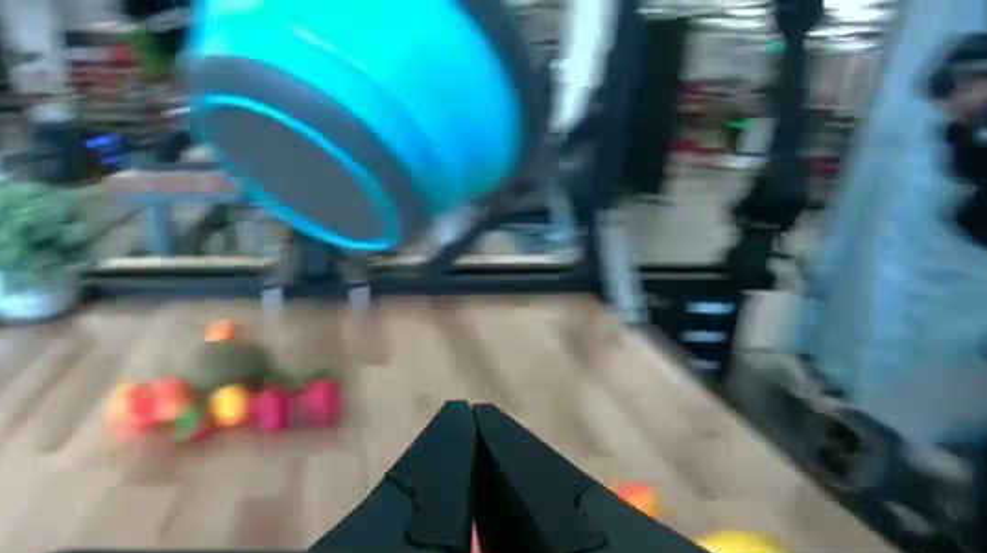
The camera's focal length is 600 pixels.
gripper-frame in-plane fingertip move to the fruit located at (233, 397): left by 15 centimeters, down by 15 centimeters
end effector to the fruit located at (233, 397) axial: 33 centimeters
